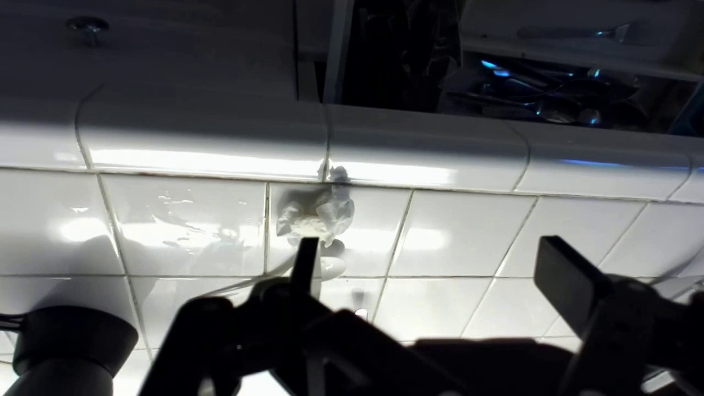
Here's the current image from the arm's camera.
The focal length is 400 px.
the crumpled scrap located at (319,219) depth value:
0.300 m
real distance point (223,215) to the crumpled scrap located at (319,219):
0.074 m
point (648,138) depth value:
0.359 m
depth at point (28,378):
0.323 m
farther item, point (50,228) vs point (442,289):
point (442,289)
